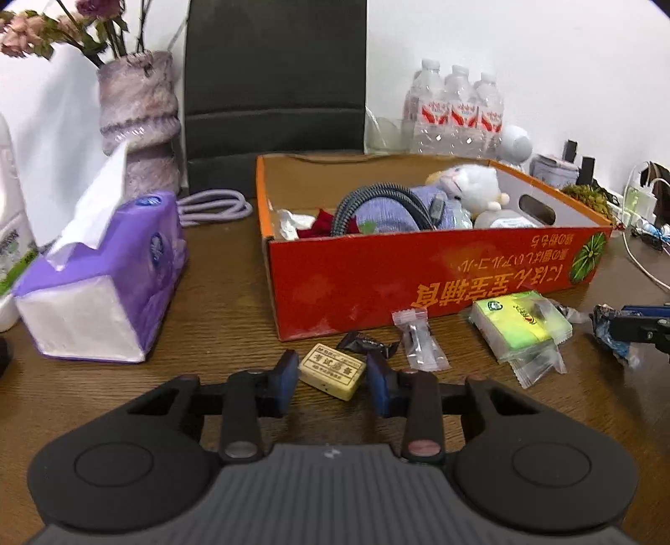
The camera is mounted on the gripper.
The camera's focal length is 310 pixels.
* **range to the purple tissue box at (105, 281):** 5 in
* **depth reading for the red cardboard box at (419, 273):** 7 in
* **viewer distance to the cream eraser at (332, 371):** 6 in
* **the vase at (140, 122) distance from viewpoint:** 13 in
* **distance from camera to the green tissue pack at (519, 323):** 7 in
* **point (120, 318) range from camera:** 6 in
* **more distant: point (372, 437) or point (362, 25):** Point (362, 25)
